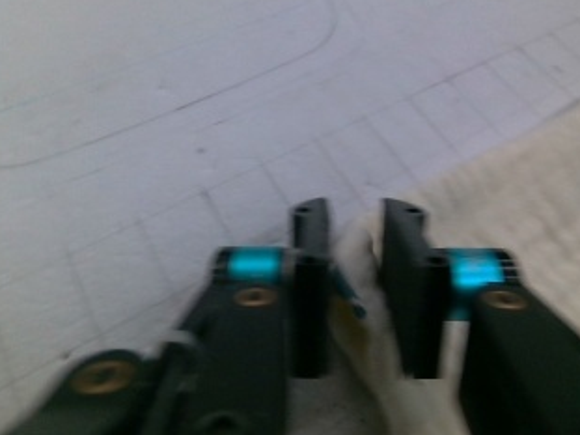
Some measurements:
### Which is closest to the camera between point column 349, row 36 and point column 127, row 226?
I'd say point column 127, row 226.

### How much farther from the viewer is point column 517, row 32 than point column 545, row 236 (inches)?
Just about 1.6 inches.

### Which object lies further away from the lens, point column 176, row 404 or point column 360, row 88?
Point column 360, row 88, by depth.

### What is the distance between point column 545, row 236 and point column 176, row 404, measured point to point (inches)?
4.6 inches or so.

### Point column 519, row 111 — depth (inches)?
Maybe 5.6 inches.

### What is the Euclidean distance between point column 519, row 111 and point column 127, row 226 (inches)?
I get 5.4 inches.

